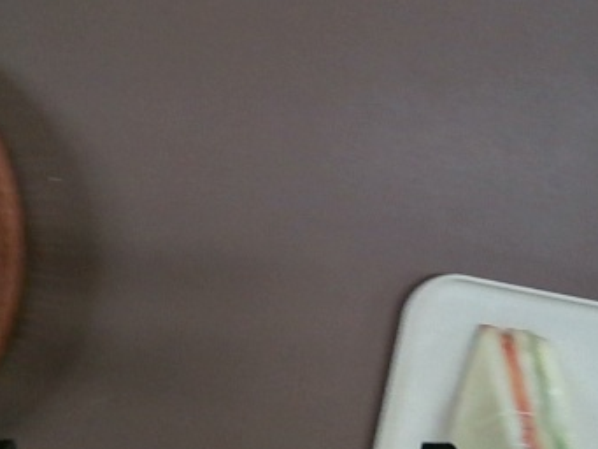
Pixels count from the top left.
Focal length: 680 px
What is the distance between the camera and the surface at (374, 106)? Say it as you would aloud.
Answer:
Forty-five centimetres
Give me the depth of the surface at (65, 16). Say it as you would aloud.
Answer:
Forty-five centimetres
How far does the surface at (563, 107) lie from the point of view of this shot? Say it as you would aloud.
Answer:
Forty-five centimetres
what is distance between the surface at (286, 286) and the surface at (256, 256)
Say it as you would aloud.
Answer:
Three centimetres
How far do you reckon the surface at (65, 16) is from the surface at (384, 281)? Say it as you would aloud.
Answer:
Twenty-eight centimetres
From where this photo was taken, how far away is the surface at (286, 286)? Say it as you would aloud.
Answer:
Forty-six centimetres
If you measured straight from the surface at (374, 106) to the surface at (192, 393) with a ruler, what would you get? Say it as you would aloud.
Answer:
Twenty-three centimetres
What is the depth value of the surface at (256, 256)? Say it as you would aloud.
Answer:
Forty-six centimetres
